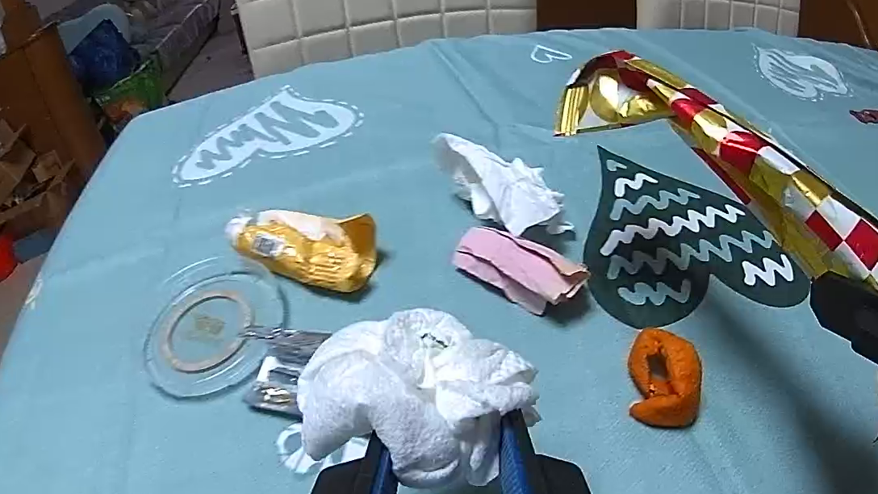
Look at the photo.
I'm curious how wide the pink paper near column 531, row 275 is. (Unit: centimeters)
2.8 centimeters
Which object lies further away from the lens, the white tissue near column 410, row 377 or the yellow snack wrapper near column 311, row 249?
the yellow snack wrapper
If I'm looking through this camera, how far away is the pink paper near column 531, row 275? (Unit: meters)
0.222 meters
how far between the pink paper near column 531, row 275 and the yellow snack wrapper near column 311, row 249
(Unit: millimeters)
113 millimeters
